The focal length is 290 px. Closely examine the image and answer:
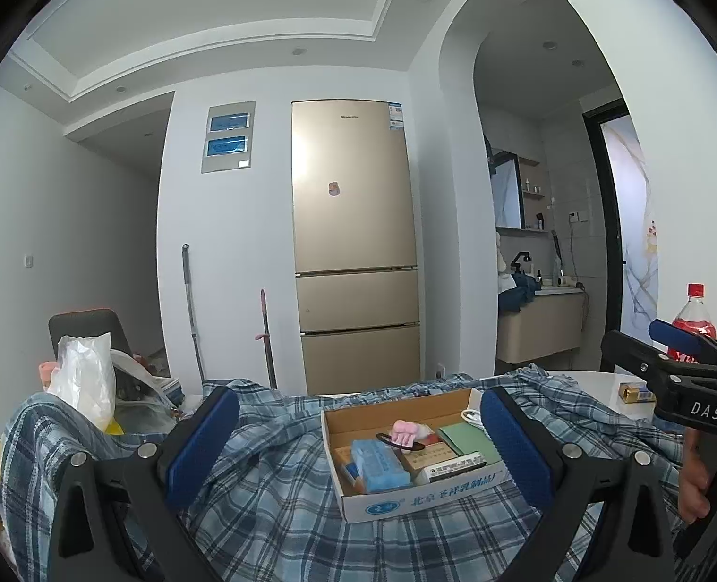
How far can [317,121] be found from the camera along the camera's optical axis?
3.720 ft

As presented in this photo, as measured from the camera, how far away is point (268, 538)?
6.68 inches

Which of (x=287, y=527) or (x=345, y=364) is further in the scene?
(x=345, y=364)

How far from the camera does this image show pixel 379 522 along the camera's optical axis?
0.203 meters

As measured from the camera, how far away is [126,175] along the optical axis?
2413 millimetres

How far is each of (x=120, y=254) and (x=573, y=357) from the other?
14.720 feet

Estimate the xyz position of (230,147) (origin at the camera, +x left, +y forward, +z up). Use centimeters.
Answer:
(80.1, 153.6, 90.8)

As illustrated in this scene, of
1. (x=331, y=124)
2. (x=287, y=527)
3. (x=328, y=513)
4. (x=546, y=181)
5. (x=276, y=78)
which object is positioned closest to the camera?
(x=287, y=527)

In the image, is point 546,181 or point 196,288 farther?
point 546,181

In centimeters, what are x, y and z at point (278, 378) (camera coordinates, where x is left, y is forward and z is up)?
(48.7, 167.1, -53.0)

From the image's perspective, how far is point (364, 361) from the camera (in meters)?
1.233

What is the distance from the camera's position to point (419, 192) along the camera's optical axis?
1.766 m

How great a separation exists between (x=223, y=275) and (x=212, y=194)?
50.9cm

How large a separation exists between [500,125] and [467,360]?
1.808m

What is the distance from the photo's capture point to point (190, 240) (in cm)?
153.5

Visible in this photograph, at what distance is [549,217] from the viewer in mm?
1923

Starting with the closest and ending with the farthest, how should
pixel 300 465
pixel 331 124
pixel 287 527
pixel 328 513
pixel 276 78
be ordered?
pixel 287 527
pixel 328 513
pixel 300 465
pixel 331 124
pixel 276 78

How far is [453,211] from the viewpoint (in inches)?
54.49

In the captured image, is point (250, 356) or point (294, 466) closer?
point (294, 466)

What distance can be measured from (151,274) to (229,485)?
12.553 feet

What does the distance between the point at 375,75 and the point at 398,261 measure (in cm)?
149.3

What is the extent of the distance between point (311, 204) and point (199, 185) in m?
0.918

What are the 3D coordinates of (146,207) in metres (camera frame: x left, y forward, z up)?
(2.750, 2.928, 1.115)
